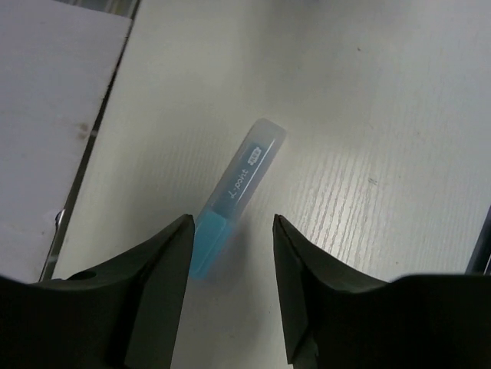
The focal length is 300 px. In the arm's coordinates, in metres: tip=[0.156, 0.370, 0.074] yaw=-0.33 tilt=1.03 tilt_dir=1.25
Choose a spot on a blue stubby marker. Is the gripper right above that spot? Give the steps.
Blue stubby marker: pixel (237, 189)
Spot straight below the gripper: (238, 224)
Error right in the image ≈ -0.001 m
Error up in the image ≈ 0.024 m
Image right, in the arm's axes = (cos(yaw), sin(yaw)) = (cos(-0.33), sin(-0.33)) = (0.946, -0.324)
Image up, in the arm's axes = (-sin(yaw), cos(yaw)) = (0.324, 0.946)
Move = error right · image right + error up · image up = -0.001 · (0.946, -0.324) + 0.024 · (0.324, 0.946) = (0.007, 0.023) m
Target = tip + move = (0.156, 0.370) + (0.007, 0.023) = (0.163, 0.393) m
Distance to move = √(0.007² + 0.023²) = 0.024 m
Lined up (within 0.02 m)? 0.024 ≥ 0.02, so no
